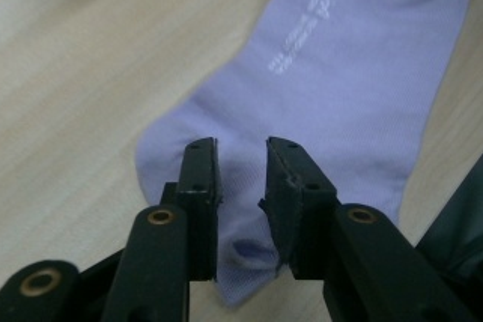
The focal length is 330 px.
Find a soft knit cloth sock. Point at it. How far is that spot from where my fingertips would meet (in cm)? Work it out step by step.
Where the fingertips would meet: at (243, 163), depth ≈ 11.4 cm
Soft knit cloth sock: at (327, 85), depth ≈ 14.4 cm
Ahead = object depth - fingertip depth = 14.4 - 11.4 = 3.0 cm
Right of the fingertips ≈ 4.0 cm
Down from the fingertips ≈ -3.3 cm
Distance = sqrt(ahead^2 + right^2 + down^2) = sqrt(3.0^2 + 4.0^2 + (-3.3)^2) = 6.0 cm
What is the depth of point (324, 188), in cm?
7.2
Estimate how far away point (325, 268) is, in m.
0.072
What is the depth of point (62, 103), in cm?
13.9
